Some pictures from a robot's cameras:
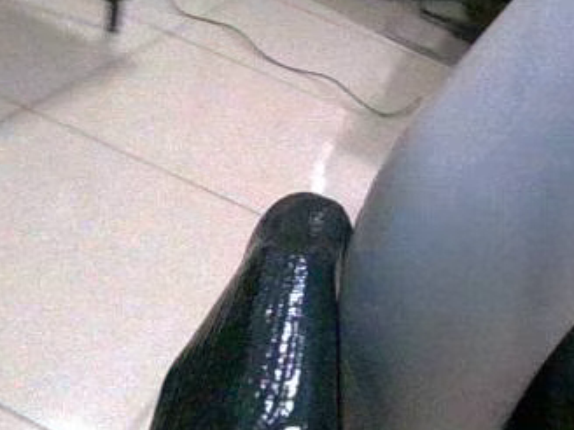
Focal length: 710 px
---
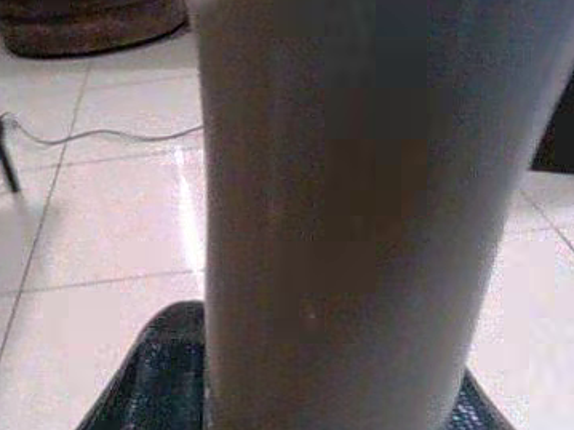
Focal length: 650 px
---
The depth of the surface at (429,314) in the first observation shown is 0.062 meters.
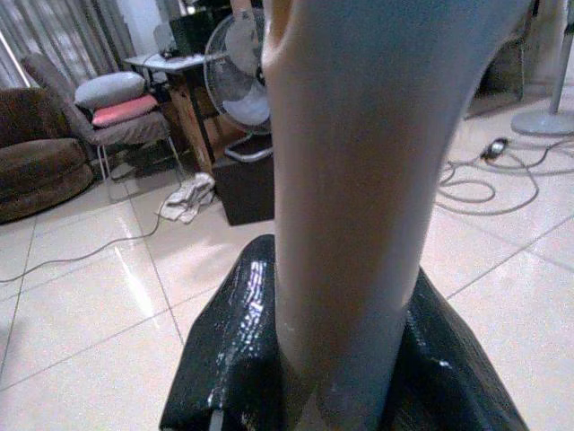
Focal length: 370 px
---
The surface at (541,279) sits 1.006 meters from the camera.
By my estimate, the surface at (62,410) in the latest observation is 0.948 meters from the camera.
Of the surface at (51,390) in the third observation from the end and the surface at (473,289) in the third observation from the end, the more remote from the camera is the surface at (51,390) in the third observation from the end.
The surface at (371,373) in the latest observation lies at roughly 0.057 meters from the camera.
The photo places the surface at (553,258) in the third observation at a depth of 1.060 meters.
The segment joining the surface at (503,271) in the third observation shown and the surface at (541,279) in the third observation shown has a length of 0.093 meters.
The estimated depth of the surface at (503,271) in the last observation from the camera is 1.053 meters.
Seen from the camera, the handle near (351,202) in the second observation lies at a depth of 0.052 meters.
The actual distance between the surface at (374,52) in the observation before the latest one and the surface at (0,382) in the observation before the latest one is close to 1.099 meters.
